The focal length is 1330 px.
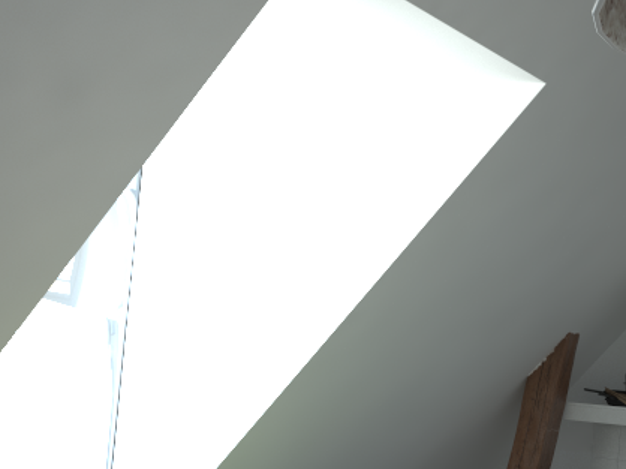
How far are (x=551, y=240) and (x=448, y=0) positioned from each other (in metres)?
1.84

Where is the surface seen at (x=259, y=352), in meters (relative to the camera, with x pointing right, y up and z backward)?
(-0.20, -0.44, -4.87)

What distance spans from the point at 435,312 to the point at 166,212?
1116 millimetres

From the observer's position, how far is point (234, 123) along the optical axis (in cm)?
508

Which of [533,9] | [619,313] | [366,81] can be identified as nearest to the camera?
[533,9]

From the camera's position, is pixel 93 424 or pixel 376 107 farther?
pixel 93 424

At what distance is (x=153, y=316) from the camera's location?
5.11 metres

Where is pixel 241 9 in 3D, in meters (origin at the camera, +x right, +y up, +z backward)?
(-0.17, 0.54, -3.22)

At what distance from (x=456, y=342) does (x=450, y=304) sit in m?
0.35

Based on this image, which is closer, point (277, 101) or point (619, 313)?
point (277, 101)

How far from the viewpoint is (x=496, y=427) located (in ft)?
21.4

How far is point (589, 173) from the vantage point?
510 cm

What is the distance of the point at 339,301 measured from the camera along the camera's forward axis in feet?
15.5

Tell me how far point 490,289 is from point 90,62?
2.65m

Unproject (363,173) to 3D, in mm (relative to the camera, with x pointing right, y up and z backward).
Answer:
(179, 218, -4738)

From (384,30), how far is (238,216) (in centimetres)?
130

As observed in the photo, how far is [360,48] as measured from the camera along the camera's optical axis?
4.17 metres

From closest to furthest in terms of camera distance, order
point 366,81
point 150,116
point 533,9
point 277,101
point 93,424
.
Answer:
point 150,116 → point 533,9 → point 366,81 → point 277,101 → point 93,424

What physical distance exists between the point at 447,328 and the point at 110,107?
2.46 metres

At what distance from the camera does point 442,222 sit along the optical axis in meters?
4.64

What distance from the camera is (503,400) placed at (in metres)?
6.32

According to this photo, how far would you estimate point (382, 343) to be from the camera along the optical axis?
198 inches
